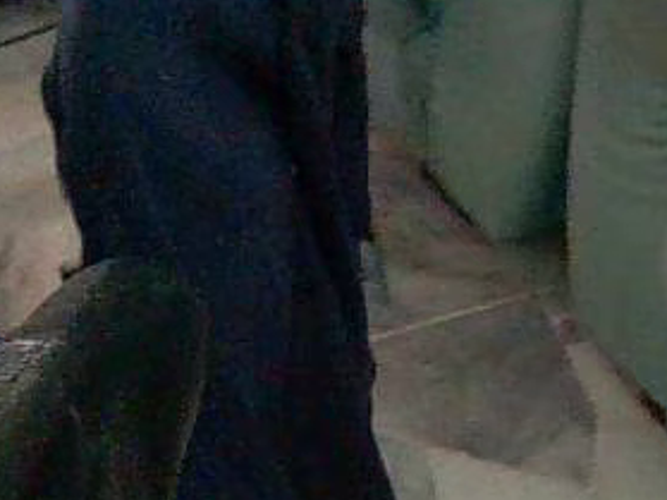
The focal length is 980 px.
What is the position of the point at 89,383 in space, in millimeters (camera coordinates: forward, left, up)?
(74, 18, -10)

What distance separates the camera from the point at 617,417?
2.930 ft

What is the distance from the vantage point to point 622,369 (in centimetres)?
89.4

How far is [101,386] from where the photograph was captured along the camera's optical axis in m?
0.076

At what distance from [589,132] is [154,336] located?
75.6 centimetres

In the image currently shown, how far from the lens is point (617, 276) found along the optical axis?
83.3 cm

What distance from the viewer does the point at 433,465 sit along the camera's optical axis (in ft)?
2.827

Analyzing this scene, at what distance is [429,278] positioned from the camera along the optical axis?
1.006m

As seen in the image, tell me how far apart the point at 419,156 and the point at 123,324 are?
101.9 cm

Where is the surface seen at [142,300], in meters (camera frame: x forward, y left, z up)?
(0.089, 0.017, -0.004)

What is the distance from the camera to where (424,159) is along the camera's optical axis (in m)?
1.068

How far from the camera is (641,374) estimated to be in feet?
2.812

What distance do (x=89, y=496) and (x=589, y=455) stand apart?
2.784 ft

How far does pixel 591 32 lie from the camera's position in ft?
2.404

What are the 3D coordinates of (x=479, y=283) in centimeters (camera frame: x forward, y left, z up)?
(100.5, -15.3, -3.5)
